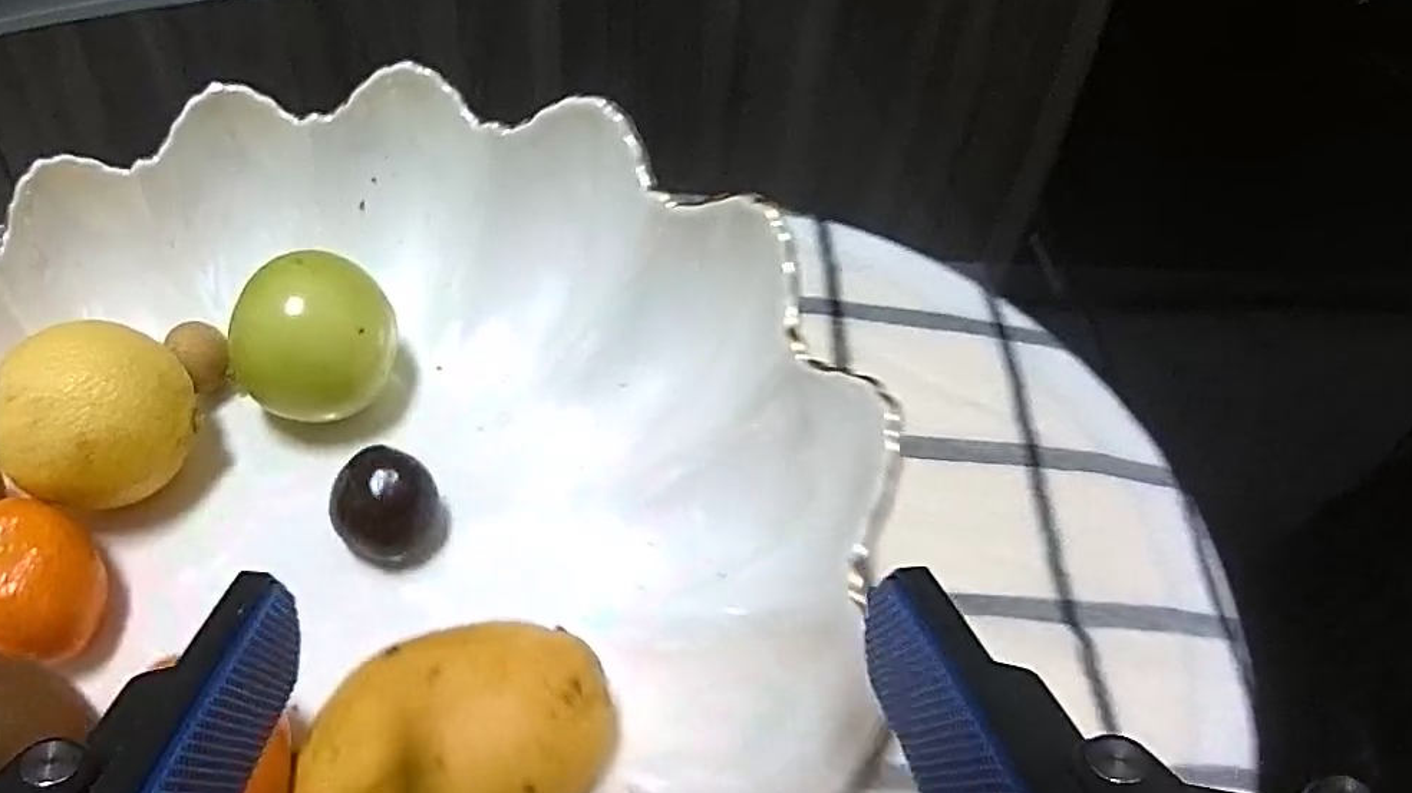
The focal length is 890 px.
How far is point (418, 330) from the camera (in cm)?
27.5
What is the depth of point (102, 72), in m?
0.661
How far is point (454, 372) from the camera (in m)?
0.269
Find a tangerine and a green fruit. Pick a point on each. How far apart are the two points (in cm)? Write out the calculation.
Tangerine: pixel (26, 574), depth ≈ 18.7 cm
Green fruit: pixel (314, 333), depth ≈ 22.6 cm
Offset across the image ≈ 9.3 cm
Depth offset = 22.6 − 18.7 = 3.9 cm
Straight-line distance = √(offset across the image² + depth offset²) = √(9.3² + 3.9²) = 10.1 cm
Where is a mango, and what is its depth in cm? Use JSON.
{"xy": [454, 749], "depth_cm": 16.4}
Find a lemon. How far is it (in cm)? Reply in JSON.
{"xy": [92, 415], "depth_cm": 20.4}
